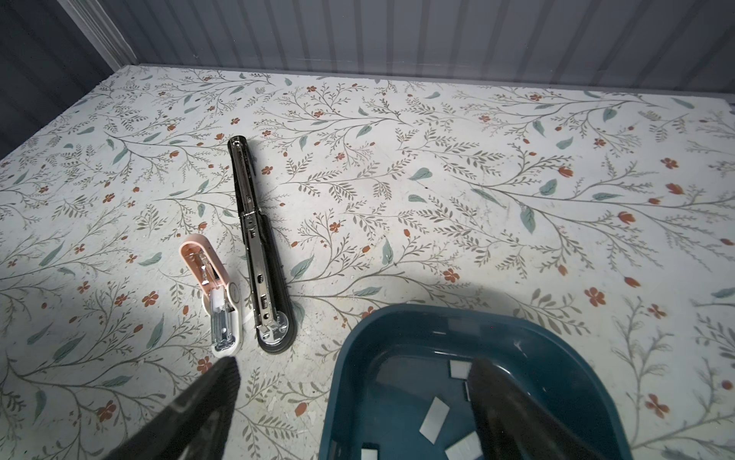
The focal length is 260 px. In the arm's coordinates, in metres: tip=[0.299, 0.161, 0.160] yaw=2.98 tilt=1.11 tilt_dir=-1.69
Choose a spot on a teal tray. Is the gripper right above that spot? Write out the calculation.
Teal tray: at (437, 314)
Going straight down, the gripper lands at: (369, 401)
Offset right in the picture ≈ 0.054 m
Offset up in the picture ≈ 0.044 m
Picture right, in the arm's axes = (cos(yaw), sin(yaw)) = (cos(2.98), sin(2.98)) = (-0.987, 0.161)
Picture up, in the arm's axes = (-sin(yaw), cos(yaw)) = (-0.161, -0.987)
Move = offset right × picture right + offset up × picture up = 0.054 × (-0.987, 0.161) + 0.044 × (-0.161, -0.987) = (-0.060, -0.035) m
Target = tip + move = (0.299, 0.161) + (-0.060, -0.035) = (0.239, 0.126) m
Length of the move = √((-0.060)² + (-0.035)²) = 0.069 m
Lined up (within 0.02 m)? 0.069 ≥ 0.02, so no
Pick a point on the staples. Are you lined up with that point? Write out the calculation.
Staples: at (435, 414)
Going straight down, the gripper lands at: (369, 401)
Offset right in the picture ≈ 0.051 m
Offset up in the picture ≈ -0.009 m
Picture right, in the arm's axes = (cos(yaw), sin(yaw)) = (cos(2.98), sin(2.98)) = (-0.987, 0.161)
Picture up, in the arm's axes = (-sin(yaw), cos(yaw)) = (-0.161, -0.987)
Move = offset right × picture right + offset up × picture up = 0.051 × (-0.987, 0.161) + (-0.009) × (-0.161, -0.987) = (-0.049, 0.017) m
Target = tip + move = (0.299, 0.161) + (-0.049, 0.017) = (0.250, 0.178) m
Length of the move = √((-0.049)² + 0.017²) = 0.052 m
Lined up (within 0.02 m)? 0.052 ≥ 0.02, so no
